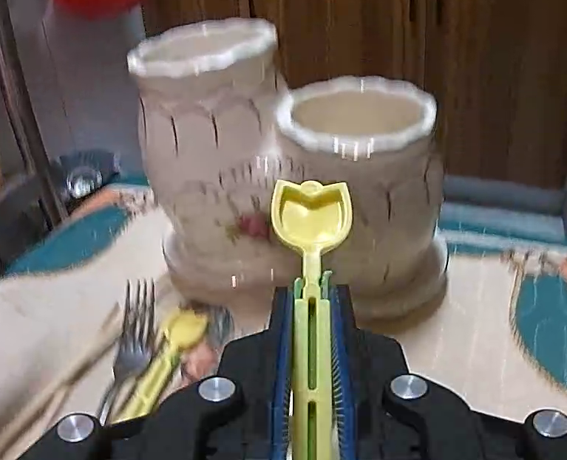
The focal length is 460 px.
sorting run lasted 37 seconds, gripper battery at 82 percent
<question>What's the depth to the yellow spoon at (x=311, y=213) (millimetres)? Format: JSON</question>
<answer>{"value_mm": 144}</answer>
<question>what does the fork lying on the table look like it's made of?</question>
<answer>shiny metal</answer>
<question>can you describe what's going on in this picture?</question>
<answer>a black gripper is holding a yellow utensil up in front of a pale double-cup holder with scalloped rims. more utensils are lying on the patterned table covering to the left, and there's dark brown wood in the background.</answer>
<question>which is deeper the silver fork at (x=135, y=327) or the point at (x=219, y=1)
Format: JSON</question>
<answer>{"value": "point at (x=219, y=1)"}</answer>
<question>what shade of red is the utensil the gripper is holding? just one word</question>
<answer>yellow</answer>
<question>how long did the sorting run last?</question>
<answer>the sorting run lasted 37 seconds.</answer>
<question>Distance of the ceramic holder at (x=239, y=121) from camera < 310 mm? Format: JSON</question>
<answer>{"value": true}</answer>
